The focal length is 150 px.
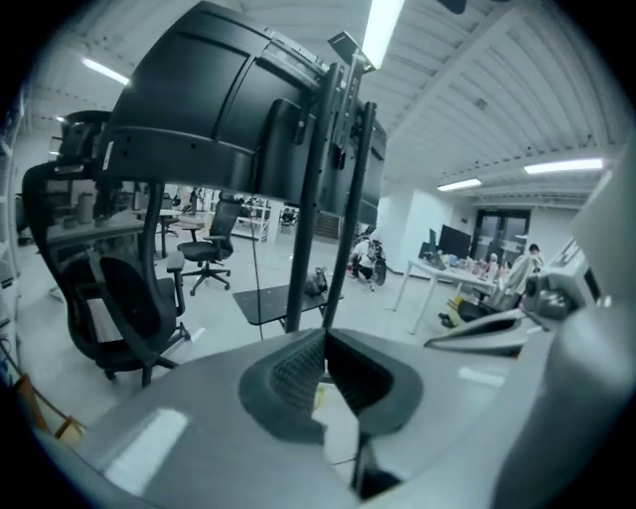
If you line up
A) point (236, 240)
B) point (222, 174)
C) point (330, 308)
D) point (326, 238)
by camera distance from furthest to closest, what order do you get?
point (326, 238) > point (236, 240) > point (330, 308) > point (222, 174)

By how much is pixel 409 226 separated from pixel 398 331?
2.757 m

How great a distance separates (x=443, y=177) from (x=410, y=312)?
321.4 centimetres

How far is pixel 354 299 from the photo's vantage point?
1929 millimetres

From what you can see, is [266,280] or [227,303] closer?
[227,303]

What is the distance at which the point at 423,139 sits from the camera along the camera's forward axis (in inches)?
73.07

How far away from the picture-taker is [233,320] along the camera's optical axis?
1.128 m

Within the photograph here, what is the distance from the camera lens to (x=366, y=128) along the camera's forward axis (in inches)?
17.56

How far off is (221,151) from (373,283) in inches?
103.88

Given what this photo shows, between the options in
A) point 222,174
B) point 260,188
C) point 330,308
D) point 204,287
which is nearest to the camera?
point 222,174

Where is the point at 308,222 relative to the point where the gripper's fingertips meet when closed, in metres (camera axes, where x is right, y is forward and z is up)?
(-0.042, 0.273, 0.138)

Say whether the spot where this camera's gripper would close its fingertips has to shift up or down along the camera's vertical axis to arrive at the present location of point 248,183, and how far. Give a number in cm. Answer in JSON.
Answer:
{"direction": "up", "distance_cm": 23.5}

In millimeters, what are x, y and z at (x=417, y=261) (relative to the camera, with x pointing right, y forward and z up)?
(1094, 1545, -83)

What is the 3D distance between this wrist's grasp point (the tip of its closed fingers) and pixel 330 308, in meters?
0.513

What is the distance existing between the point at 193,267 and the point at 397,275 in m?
3.934

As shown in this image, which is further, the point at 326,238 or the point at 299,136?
the point at 326,238

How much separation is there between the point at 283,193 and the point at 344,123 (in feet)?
1.071

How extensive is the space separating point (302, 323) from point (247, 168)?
130.2 cm

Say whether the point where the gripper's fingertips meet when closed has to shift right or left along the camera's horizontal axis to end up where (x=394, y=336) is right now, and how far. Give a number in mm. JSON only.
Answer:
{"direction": "right", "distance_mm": 712}

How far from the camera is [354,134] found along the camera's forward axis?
0.477 meters

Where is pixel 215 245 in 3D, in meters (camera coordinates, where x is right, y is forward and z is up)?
(-1.149, 1.427, 0.104)

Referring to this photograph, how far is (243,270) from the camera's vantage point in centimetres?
207.6

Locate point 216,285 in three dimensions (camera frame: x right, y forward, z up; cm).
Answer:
(-124.1, 154.3, -36.7)

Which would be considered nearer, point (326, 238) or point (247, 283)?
point (247, 283)

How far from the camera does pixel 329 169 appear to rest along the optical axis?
0.484m

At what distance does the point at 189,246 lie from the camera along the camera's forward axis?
1.325 m

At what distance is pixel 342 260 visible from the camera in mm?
553
